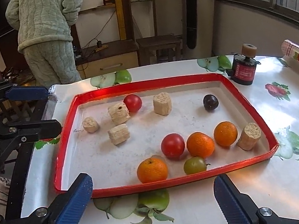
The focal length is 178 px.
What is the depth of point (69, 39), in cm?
97.0
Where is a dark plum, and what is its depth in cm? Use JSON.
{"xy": [210, 103], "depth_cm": 28.6}
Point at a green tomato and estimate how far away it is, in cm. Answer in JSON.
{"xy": [195, 164], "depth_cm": 20.2}
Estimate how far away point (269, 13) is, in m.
1.039
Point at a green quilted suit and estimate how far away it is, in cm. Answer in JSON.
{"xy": [46, 24], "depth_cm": 78.5}
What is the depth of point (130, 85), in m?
0.328
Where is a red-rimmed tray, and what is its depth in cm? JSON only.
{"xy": [61, 159], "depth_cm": 21.6}
